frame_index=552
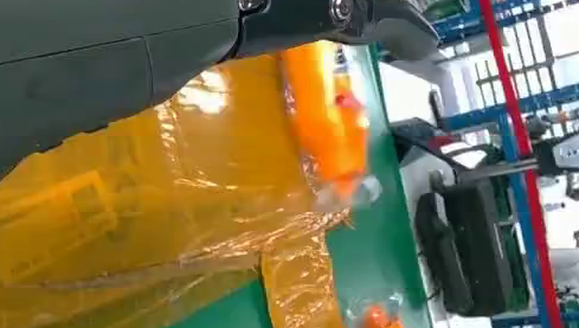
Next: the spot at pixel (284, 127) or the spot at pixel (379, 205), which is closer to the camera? spot at pixel (284, 127)
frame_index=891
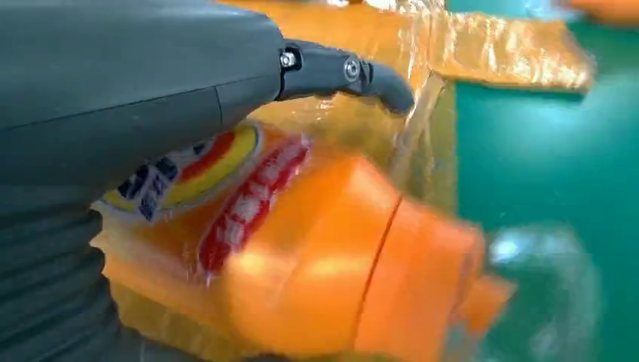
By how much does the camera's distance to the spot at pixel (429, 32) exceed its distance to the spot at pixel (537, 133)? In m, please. 0.054
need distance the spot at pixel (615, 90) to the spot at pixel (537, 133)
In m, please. 0.063
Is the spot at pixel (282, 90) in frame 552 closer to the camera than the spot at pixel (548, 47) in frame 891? nope
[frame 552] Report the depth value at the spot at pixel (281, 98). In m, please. 0.505
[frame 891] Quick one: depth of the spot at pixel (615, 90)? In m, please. 0.184
